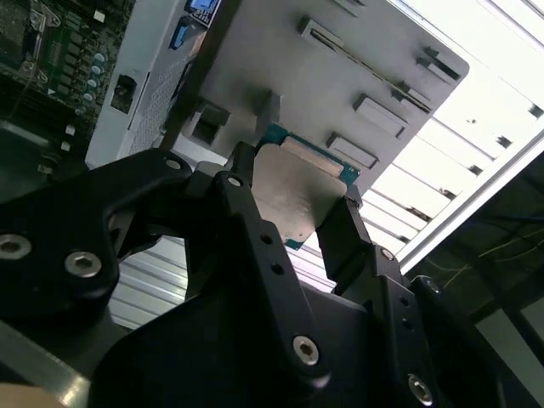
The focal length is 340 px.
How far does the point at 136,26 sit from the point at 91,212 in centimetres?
12.2

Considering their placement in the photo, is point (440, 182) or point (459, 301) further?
point (459, 301)

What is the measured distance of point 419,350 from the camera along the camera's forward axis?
0.077 m

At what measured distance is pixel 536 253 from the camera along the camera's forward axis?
145.7 centimetres

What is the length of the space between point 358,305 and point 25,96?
1.235 feet

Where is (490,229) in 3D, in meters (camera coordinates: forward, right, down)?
(1.379, 0.911, 0.115)

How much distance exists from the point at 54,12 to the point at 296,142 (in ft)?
0.934

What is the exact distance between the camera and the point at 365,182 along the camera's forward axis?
0.386m

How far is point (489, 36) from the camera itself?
308 mm

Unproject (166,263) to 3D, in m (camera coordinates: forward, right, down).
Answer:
(0.470, -0.146, 0.086)

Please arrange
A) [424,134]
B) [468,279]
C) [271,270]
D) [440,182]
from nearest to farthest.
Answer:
[271,270], [424,134], [440,182], [468,279]

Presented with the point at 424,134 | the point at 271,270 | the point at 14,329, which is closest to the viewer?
the point at 14,329

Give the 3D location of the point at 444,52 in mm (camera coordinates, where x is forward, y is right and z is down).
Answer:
(300, 156, -135)

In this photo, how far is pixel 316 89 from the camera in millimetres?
331

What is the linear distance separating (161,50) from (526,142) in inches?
15.15

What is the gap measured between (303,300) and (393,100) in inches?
12.29

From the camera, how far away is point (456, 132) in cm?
35.9

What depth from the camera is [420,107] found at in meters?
0.317

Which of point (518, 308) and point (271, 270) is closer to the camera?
point (271, 270)

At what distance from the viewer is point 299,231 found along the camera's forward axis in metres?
0.157

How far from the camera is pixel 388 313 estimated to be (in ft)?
0.278

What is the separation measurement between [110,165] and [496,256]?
1742 millimetres

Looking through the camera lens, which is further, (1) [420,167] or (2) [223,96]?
(1) [420,167]
